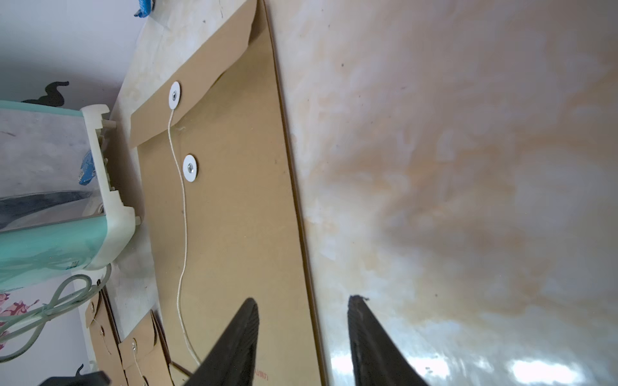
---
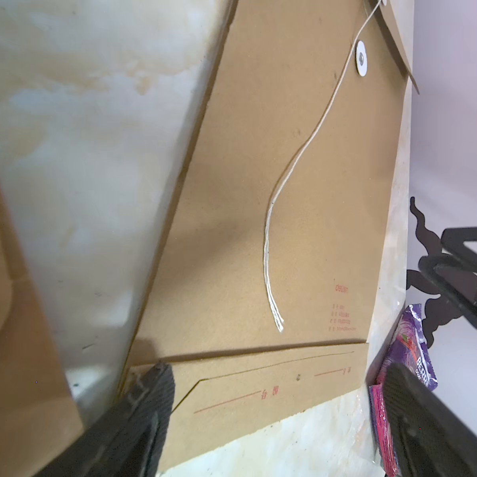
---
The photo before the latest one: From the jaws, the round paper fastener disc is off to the left as seen in the photo.
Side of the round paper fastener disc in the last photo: right.
